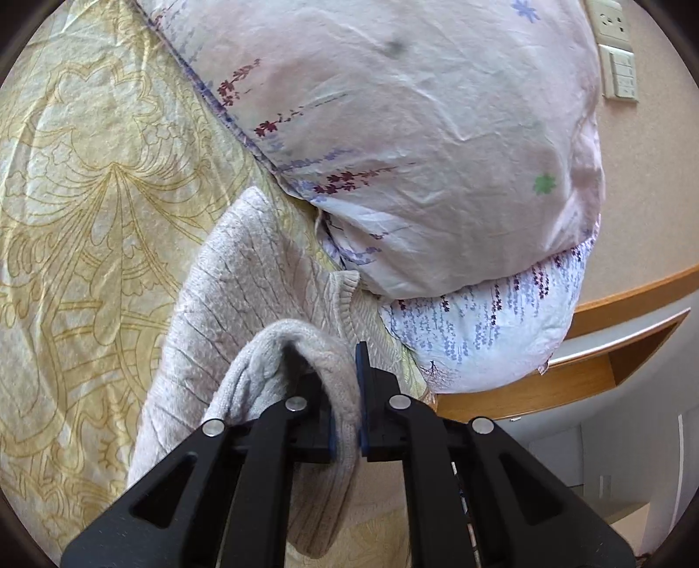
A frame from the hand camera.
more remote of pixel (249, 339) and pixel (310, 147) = Pixel (310, 147).
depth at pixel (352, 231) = 9 inches.
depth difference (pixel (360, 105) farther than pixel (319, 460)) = 2 inches.
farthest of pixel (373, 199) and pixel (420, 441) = Pixel (373, 199).
